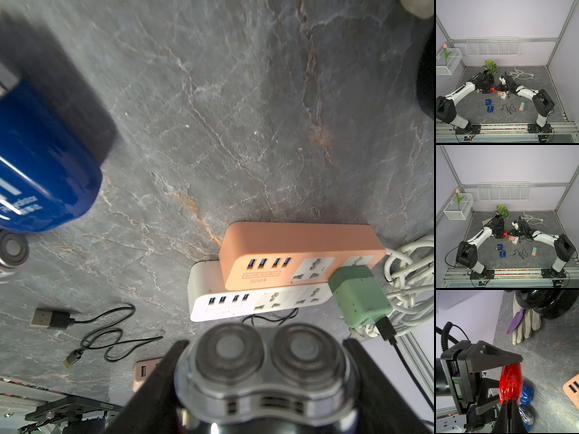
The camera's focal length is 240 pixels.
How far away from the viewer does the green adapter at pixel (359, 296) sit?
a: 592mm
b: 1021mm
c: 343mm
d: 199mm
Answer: d
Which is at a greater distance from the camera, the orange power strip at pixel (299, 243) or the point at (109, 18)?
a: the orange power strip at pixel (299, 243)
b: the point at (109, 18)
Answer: a
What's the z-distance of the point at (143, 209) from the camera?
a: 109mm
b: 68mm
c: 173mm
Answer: c
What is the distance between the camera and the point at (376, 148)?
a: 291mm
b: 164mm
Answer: b
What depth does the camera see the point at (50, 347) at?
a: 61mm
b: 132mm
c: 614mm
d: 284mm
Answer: d
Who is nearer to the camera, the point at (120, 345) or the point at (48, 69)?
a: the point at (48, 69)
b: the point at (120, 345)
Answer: a
